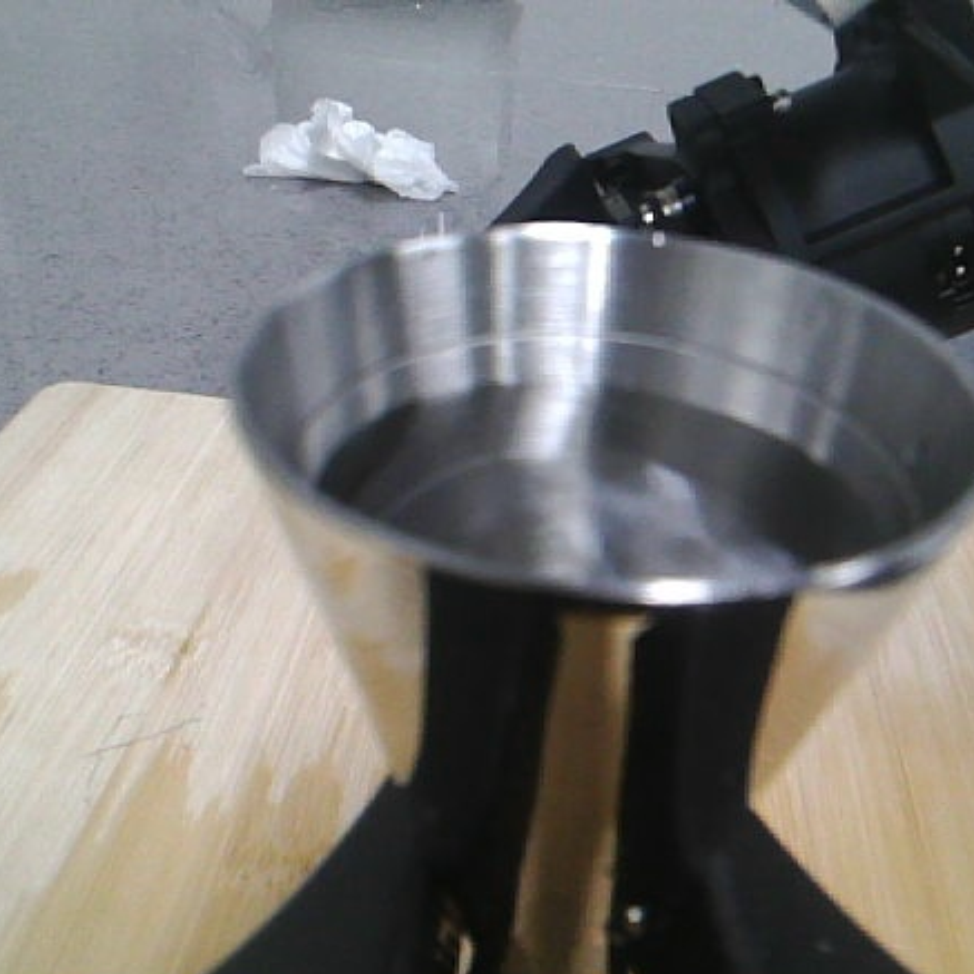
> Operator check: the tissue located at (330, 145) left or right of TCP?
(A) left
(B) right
A
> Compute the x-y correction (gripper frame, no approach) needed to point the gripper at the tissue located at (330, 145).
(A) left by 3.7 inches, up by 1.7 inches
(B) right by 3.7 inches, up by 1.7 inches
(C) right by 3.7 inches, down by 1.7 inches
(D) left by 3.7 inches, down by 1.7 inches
A
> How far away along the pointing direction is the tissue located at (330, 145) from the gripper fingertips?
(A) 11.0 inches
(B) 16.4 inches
B
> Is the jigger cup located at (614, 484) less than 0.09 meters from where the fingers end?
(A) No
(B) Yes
B
